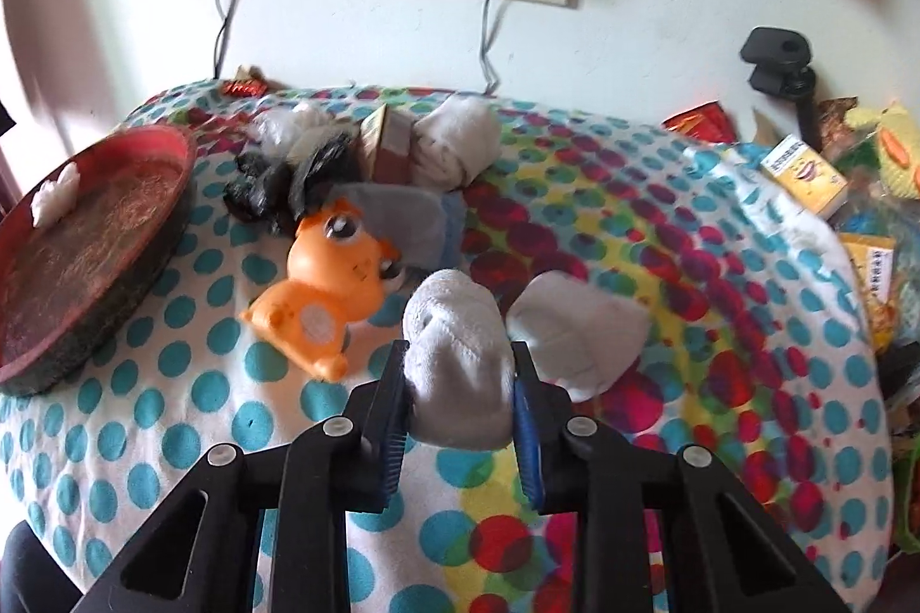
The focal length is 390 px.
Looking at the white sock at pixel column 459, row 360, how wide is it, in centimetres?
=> approximately 3.0 centimetres
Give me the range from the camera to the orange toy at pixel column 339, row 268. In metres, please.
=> approximately 0.161 metres
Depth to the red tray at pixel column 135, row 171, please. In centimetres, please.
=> approximately 30.9 centimetres
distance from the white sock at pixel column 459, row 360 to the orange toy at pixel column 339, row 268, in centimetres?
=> approximately 8.1 centimetres
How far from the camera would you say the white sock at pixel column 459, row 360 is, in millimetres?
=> approximately 103 millimetres
